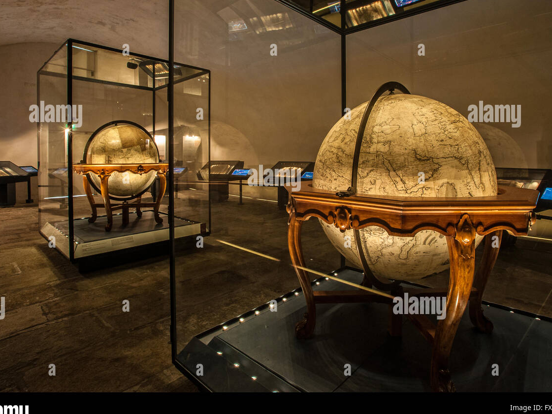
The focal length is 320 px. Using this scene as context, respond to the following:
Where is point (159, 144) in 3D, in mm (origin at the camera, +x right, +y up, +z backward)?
(-2211, 1185, -5994)

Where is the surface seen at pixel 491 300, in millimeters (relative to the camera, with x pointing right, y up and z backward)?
(2126, -917, -3172)

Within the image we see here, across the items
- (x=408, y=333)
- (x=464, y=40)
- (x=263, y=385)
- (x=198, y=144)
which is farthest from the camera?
(x=198, y=144)

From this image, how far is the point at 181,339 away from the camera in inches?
100

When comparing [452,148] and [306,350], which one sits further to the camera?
[306,350]

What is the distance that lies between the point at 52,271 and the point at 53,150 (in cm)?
250

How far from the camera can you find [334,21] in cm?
916

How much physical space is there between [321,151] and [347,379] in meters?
1.23

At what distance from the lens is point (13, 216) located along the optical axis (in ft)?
26.5

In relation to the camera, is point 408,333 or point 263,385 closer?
point 263,385

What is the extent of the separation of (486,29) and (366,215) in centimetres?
353

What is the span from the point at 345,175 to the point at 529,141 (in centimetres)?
251

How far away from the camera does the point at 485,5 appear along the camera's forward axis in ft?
11.4

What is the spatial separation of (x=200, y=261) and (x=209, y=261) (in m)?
0.12

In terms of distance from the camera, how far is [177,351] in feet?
7.68

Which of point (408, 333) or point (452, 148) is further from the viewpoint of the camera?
point (408, 333)

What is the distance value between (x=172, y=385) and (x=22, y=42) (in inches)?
548

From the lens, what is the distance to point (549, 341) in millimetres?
1904

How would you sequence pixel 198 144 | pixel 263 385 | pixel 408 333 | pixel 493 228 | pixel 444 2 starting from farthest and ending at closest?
pixel 198 144, pixel 444 2, pixel 408 333, pixel 263 385, pixel 493 228

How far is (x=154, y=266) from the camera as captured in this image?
4392 mm

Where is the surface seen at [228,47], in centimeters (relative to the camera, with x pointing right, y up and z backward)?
(-50, 168, -332)

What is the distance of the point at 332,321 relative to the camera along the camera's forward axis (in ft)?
7.10

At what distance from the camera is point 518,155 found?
307 cm
